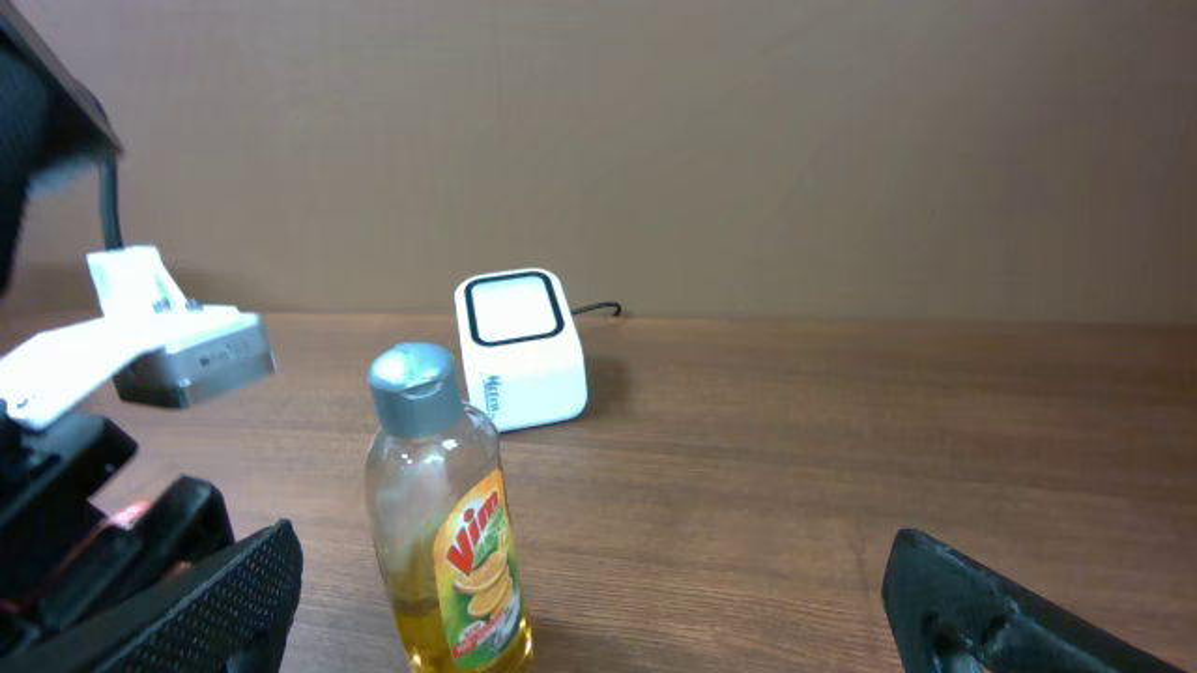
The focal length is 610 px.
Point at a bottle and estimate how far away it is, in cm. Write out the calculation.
Position in the image: (434, 468)
Opposite edges: (370, 523), (505, 500)
Apparent size = sqrt((505 - 370)^2 + (523 - 500)^2) = 137 px
Physical size: about 5.3 cm
Distance from the camera = focal length * physical size / apparent size = 610 * 5.3 / 137 = 23.6 cm
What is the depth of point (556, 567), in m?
0.34
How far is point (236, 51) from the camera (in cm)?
59.9
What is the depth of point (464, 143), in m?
0.60
